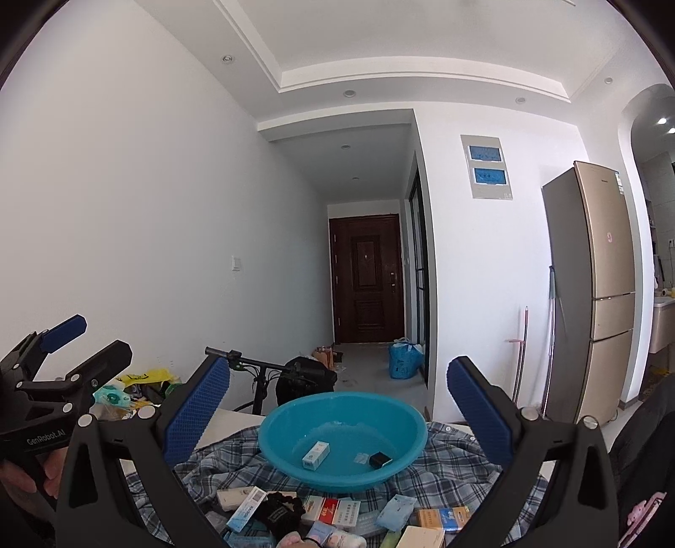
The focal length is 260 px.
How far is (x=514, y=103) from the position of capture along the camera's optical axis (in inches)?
51.04

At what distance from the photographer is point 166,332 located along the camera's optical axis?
37.17 inches

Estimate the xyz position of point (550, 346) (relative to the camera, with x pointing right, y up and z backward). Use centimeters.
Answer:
(153.8, -46.4, -134.1)

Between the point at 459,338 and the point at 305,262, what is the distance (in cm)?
201.9

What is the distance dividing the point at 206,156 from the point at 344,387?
8.027 feet

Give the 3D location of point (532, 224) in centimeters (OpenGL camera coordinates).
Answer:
(137.7, 40.4, -140.7)

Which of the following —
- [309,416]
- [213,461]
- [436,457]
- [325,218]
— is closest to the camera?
[213,461]

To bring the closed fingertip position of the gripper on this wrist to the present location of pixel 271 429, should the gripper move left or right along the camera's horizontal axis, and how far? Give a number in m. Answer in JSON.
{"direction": "left", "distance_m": 0.138}

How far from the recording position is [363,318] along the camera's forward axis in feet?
14.38

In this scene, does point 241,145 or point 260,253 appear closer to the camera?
point 241,145

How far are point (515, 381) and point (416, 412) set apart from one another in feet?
4.52

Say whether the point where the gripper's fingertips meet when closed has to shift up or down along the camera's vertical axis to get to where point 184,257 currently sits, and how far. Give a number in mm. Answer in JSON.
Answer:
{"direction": "up", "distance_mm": 153}

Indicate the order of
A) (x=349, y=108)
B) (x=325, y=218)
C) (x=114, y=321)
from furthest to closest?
(x=325, y=218)
(x=349, y=108)
(x=114, y=321)

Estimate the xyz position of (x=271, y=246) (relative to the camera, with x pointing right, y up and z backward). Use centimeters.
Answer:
(-54.2, 29.8, -211.2)

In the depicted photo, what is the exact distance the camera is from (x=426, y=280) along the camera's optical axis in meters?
2.56

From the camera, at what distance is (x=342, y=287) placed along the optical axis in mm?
4442

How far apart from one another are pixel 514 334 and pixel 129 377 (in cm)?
207.3

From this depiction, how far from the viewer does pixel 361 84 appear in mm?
1388

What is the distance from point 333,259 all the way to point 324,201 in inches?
39.56

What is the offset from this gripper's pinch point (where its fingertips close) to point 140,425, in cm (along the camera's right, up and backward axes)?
(-6.1, -0.8, 7.6)

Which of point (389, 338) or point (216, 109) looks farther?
point (389, 338)

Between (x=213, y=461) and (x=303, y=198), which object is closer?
(x=213, y=461)

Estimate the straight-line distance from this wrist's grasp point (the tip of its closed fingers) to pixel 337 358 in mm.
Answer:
3562

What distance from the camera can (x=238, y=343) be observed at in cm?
154.8

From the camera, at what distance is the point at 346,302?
4.44m

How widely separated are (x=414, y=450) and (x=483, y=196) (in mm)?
1656

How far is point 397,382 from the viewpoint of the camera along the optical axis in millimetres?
2607
